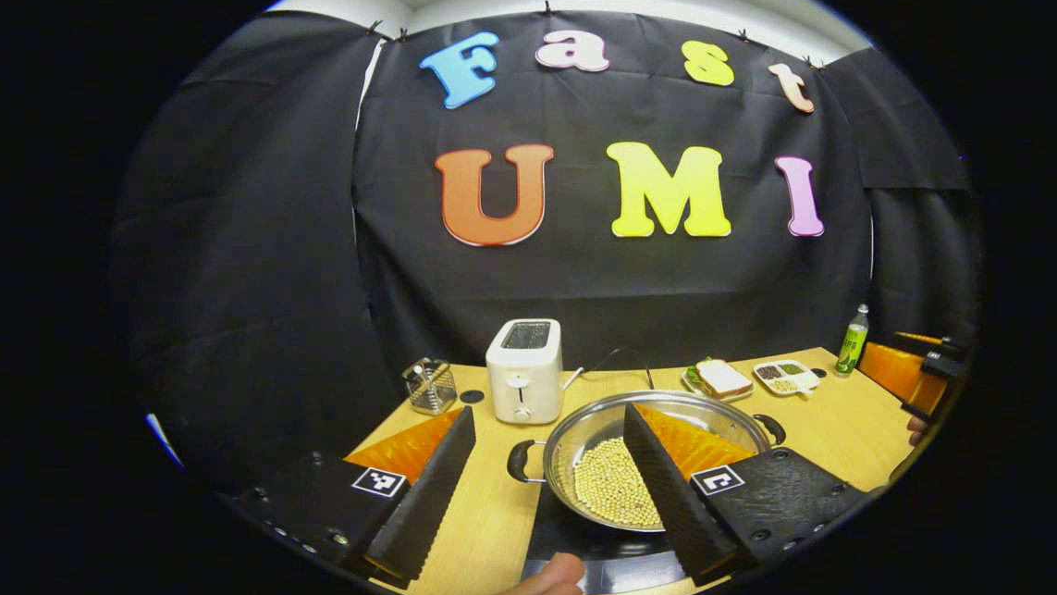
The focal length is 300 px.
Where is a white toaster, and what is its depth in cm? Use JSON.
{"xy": [523, 370], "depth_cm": 44.1}
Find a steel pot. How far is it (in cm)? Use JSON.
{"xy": [578, 433], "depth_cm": 31.7}
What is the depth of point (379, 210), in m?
0.681
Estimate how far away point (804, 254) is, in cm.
68.9
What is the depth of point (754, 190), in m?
0.677
